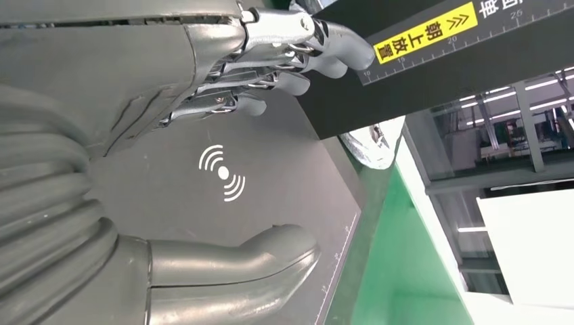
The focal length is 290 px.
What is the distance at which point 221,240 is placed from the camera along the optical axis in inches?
10.25

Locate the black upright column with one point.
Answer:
[434, 64]
